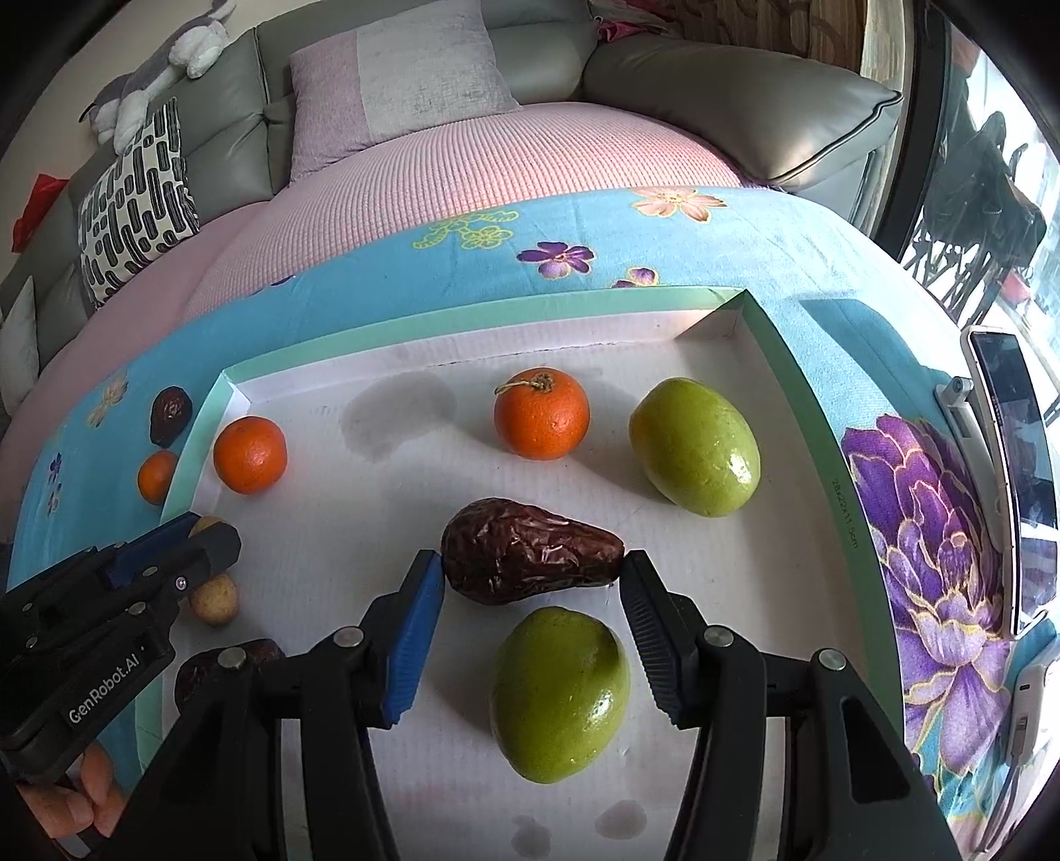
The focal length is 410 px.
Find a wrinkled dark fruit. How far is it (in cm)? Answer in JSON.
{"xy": [505, 551], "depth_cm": 11.4}
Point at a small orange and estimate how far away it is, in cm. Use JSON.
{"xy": [542, 408], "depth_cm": 14.0}
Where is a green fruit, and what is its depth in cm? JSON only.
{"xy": [561, 689], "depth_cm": 8.7}
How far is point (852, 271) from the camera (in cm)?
20.7
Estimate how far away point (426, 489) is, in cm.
16.1
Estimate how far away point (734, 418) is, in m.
0.12
